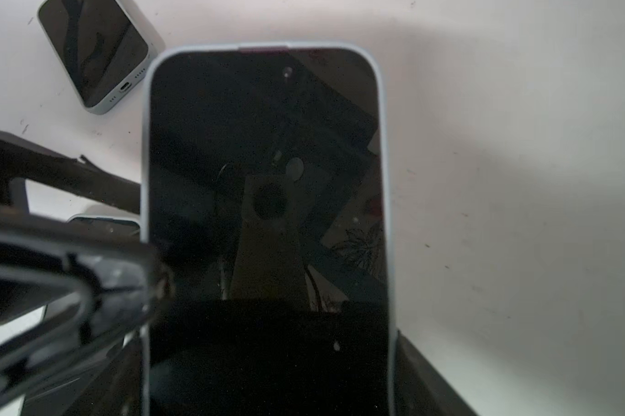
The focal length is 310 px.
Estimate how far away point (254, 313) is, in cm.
9.2
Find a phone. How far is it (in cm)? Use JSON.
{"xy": [104, 53], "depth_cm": 26.2}
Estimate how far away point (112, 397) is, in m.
0.073
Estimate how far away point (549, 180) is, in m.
0.155
